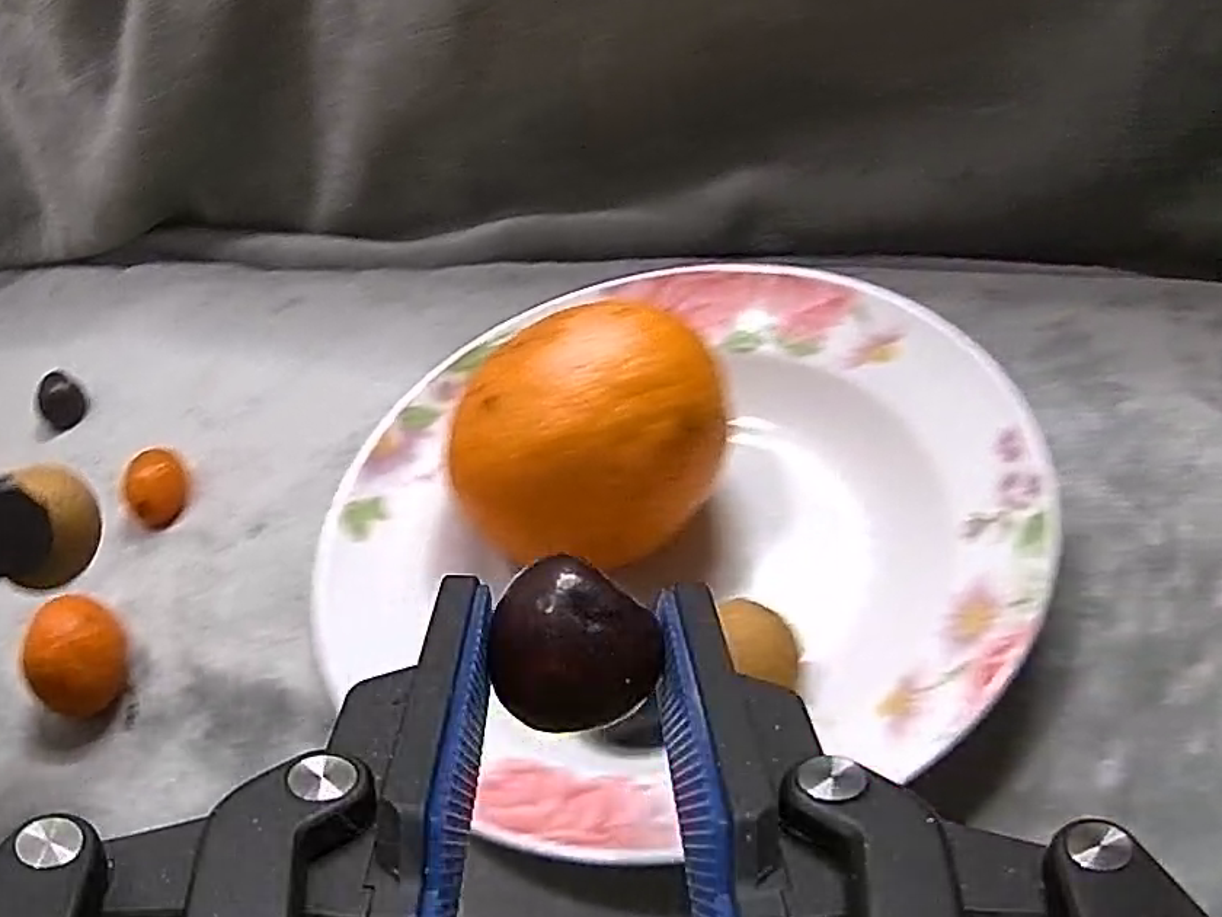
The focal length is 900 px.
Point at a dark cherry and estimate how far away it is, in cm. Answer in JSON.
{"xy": [573, 664], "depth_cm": 11.0}
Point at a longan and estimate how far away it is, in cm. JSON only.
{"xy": [763, 642], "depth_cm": 17.7}
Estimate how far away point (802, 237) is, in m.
0.318
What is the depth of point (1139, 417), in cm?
21.9
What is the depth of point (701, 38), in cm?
27.6
